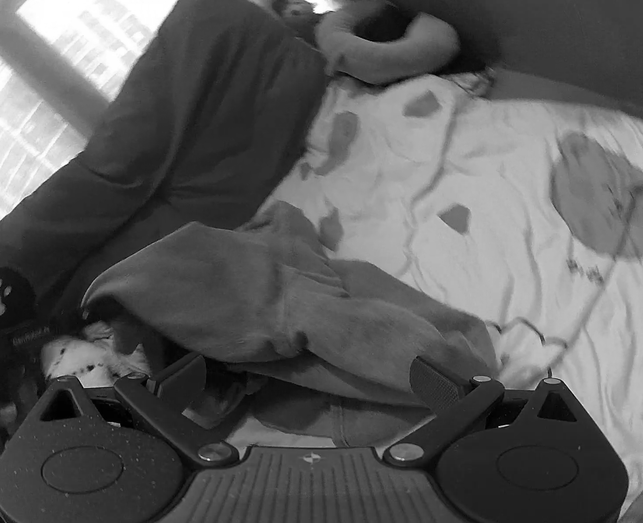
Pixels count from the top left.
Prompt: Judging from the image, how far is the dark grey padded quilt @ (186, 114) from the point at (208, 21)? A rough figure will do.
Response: 224 mm

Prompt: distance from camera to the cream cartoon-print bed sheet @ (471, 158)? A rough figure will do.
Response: 441 mm

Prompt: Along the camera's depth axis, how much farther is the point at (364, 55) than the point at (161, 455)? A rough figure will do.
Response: 478 mm

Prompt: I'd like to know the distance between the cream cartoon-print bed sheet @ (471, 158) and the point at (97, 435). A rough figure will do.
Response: 516 mm

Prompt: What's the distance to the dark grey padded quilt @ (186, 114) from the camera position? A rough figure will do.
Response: 554 mm

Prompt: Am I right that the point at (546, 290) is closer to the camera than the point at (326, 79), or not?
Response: Yes

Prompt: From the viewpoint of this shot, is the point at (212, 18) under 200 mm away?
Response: No

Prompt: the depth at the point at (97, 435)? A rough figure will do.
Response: 49 mm

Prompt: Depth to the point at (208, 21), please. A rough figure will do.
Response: 517 mm

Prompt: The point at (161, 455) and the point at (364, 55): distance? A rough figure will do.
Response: 654 mm

